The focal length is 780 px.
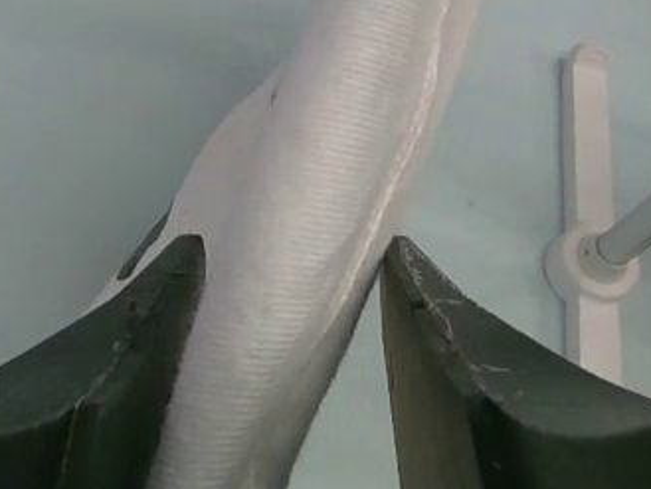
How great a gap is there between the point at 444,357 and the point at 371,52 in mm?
55

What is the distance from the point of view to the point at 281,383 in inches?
4.78

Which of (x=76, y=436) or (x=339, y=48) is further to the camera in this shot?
(x=339, y=48)

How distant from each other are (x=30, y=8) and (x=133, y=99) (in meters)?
0.109

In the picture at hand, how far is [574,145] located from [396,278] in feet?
1.639

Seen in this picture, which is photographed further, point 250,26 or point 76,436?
point 250,26

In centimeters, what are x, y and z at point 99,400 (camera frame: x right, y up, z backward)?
(-2.2, -1.5, -7.6)

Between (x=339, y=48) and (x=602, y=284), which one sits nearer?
(x=339, y=48)

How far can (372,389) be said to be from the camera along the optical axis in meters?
0.495

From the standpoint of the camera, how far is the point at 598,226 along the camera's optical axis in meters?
0.547

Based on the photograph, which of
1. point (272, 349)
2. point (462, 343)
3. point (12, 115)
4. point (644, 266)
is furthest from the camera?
point (644, 266)

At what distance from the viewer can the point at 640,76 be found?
2.121ft

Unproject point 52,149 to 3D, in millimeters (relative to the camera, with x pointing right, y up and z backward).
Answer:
(-185, 64, -512)

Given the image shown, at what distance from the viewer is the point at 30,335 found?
466 mm

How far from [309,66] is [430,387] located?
0.186 feet

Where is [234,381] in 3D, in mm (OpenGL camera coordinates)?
(-14, -20, -118)

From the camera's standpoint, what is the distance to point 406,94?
127 millimetres

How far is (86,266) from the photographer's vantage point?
487 millimetres

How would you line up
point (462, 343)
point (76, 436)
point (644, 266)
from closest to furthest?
point (76, 436) → point (462, 343) → point (644, 266)

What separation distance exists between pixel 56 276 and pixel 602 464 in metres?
0.472

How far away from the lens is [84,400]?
0.075 m

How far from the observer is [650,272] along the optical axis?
0.573m
